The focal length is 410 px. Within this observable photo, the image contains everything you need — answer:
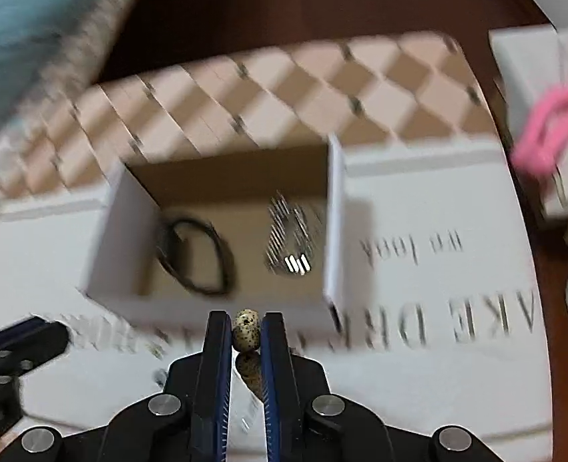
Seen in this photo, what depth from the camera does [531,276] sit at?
27.4 centimetres

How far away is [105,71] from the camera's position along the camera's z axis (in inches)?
52.41

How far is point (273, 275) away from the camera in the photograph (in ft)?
1.047

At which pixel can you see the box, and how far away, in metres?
(115, 226), 0.310 metres

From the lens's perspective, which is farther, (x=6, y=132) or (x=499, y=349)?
(x=6, y=132)

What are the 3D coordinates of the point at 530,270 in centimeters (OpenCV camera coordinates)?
(19.2, 3.1, 27.7)

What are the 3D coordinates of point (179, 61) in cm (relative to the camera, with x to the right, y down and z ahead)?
(-33.6, -56.2, 124.8)

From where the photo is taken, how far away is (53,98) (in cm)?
55.3

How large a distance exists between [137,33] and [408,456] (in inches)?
66.14

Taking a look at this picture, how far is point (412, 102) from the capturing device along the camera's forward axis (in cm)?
37.5

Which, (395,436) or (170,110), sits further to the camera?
(170,110)

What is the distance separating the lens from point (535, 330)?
254 mm

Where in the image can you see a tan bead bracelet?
(248, 328)

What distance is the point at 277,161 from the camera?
308 mm

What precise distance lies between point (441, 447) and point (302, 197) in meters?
0.290

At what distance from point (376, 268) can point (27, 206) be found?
40.0 centimetres

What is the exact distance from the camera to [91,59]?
0.635 m

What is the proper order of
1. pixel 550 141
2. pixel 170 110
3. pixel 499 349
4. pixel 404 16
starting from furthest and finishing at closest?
pixel 404 16, pixel 550 141, pixel 170 110, pixel 499 349

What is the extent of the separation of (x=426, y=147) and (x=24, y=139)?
1.733 feet
